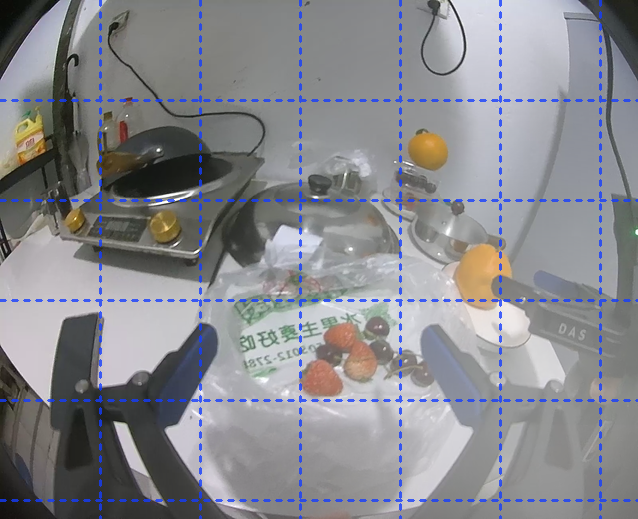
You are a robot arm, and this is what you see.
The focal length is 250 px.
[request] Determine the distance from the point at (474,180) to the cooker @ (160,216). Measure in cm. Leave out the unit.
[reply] 81.2
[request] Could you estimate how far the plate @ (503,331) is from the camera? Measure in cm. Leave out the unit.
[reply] 28.0
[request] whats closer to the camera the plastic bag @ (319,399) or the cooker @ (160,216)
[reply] plastic bag
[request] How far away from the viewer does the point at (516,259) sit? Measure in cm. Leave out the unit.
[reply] 54.3
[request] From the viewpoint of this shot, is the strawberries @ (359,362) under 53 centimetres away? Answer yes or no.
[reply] Yes.
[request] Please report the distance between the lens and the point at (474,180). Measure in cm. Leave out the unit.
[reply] 63.3
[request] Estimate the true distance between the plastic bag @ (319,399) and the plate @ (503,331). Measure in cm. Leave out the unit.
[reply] 28.8
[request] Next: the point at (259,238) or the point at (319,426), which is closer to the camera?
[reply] point at (319,426)
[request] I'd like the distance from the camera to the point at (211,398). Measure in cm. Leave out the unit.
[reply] 18.3
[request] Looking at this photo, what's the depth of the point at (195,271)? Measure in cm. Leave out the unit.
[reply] 32.6
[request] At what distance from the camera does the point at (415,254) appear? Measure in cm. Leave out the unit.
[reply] 43.5
